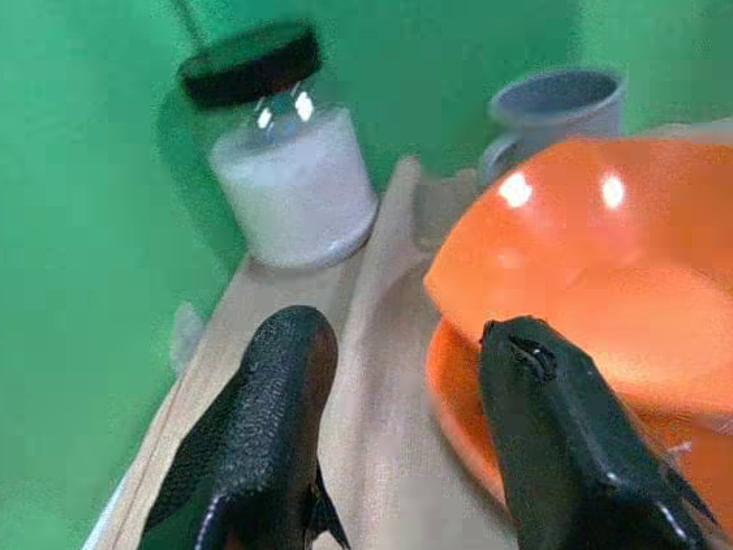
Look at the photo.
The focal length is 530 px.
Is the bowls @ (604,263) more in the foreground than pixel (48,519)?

no

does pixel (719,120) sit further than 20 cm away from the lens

yes

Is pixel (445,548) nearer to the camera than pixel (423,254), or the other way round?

pixel (445,548)

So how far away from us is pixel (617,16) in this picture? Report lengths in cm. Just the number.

37.9

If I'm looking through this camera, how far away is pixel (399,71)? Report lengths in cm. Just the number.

41.2

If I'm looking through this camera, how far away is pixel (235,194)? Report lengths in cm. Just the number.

37.0

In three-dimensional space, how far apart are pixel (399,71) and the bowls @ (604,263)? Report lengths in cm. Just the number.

21.6

